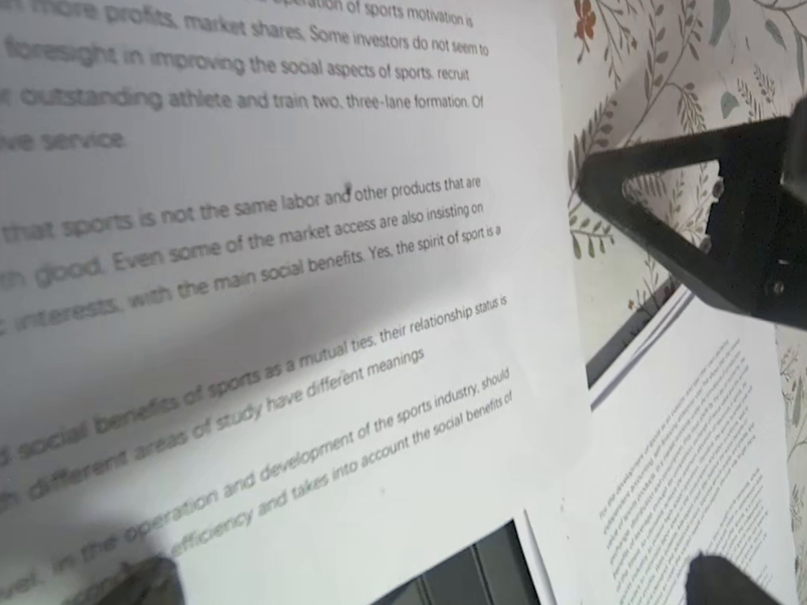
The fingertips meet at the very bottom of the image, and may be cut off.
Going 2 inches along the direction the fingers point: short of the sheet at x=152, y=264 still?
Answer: Nope.
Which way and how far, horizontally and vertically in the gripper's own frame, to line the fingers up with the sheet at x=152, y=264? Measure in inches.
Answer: Go 2.0 inches to the left and 1.9 inches up.
